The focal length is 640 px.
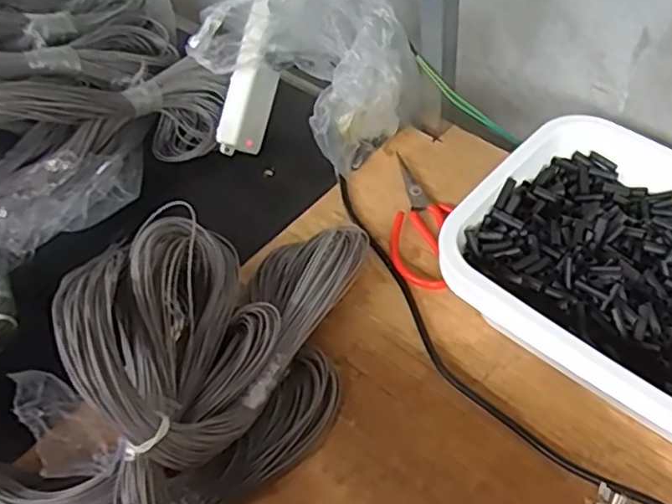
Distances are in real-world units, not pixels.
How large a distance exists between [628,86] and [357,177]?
0.878 feet

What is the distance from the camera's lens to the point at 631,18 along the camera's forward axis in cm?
51.6

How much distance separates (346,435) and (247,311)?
4.58 inches

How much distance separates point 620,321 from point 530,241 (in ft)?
0.29

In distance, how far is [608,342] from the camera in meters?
0.43

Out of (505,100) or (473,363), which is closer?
(473,363)

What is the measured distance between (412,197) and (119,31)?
1.282ft

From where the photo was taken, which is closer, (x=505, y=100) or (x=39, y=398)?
(x=39, y=398)

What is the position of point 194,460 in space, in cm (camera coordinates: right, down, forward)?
(-8.6, 13.1, 42.3)

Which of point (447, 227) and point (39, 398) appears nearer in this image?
point (39, 398)

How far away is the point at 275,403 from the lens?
0.49 meters

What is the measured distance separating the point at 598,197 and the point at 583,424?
190 mm

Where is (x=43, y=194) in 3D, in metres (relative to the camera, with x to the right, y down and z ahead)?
(-0.279, -0.056, 0.680)

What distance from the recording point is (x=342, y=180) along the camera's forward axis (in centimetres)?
62.5

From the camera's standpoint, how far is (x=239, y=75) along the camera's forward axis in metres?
0.70

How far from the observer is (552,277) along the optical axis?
0.45 m

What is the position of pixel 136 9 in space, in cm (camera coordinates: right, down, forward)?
(-22.6, -28.2, 79.5)

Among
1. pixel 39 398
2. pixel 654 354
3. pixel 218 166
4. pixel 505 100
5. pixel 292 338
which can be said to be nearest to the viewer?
pixel 39 398

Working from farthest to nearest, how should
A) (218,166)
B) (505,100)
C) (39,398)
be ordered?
(218,166) > (505,100) > (39,398)

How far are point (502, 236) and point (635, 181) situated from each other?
5.79 inches

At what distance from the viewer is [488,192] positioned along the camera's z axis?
485 mm

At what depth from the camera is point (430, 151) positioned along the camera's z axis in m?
0.64

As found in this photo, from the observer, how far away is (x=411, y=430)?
470mm
